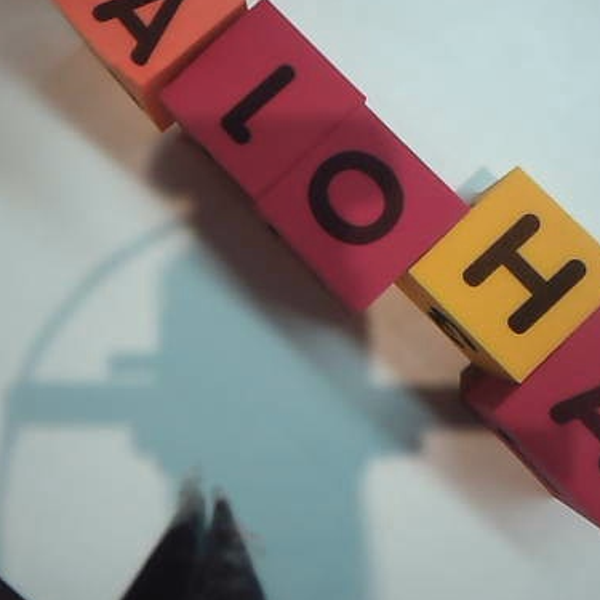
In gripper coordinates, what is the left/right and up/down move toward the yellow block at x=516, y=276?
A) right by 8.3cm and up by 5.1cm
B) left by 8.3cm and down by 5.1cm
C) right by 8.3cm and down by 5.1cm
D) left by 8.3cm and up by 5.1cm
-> C)
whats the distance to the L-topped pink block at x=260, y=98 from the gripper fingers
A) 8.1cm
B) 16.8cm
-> B)
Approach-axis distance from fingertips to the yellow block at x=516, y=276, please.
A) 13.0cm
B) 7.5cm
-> A)
